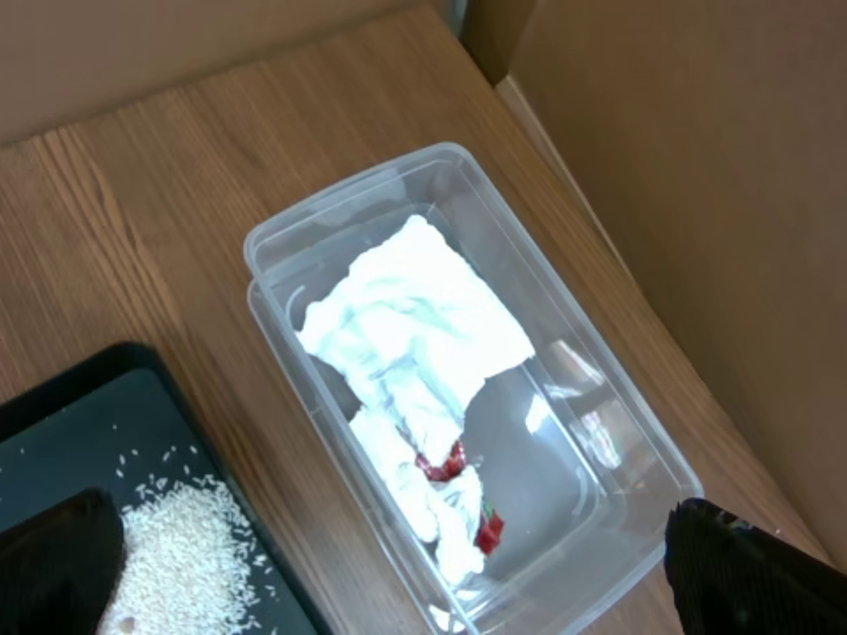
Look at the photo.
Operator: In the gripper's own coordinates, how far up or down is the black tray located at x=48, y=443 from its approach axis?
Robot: down: 18.0 cm
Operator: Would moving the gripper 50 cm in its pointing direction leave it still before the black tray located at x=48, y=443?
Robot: nope
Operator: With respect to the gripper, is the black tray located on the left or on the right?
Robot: left
